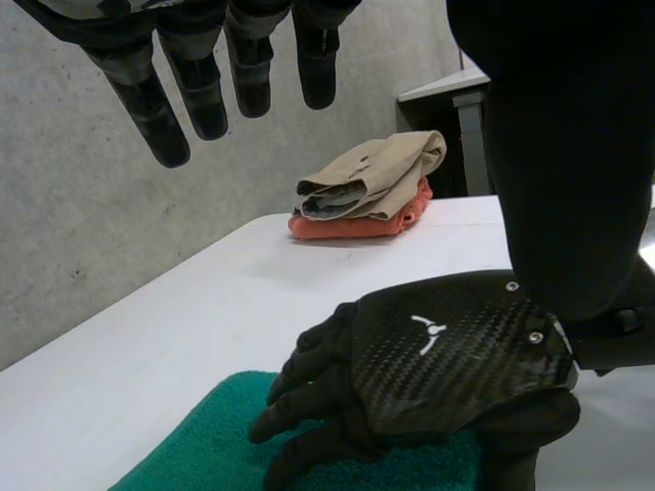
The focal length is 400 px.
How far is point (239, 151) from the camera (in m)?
0.96
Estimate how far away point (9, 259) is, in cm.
57.7
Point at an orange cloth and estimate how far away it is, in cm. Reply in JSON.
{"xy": [303, 227], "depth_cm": 69.3}
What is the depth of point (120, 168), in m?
0.71
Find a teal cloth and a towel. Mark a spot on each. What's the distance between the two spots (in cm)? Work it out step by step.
Teal cloth: at (208, 454), depth ≈ 26.4 cm
Towel: at (372, 181), depth ≈ 57.3 cm
Gap across the image ≈ 27.2 cm
Depth gap = 57.3 - 26.4 = 30.9 cm
Total distance = √(gap across the image² + depth gap²) = √(27.2² + 30.9²) = 41.2 cm
